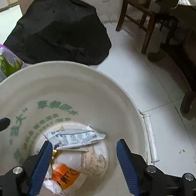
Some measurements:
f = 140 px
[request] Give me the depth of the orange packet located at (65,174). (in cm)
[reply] approx. 27.5 cm
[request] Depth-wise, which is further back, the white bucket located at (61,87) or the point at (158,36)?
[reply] the point at (158,36)
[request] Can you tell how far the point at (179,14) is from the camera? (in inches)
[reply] approx. 18.1 in
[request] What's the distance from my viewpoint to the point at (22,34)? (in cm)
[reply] approx. 90.5 cm
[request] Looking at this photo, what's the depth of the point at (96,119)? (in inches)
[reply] approx. 12.1 in
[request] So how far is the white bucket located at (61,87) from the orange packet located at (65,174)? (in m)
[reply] approx. 0.201 m
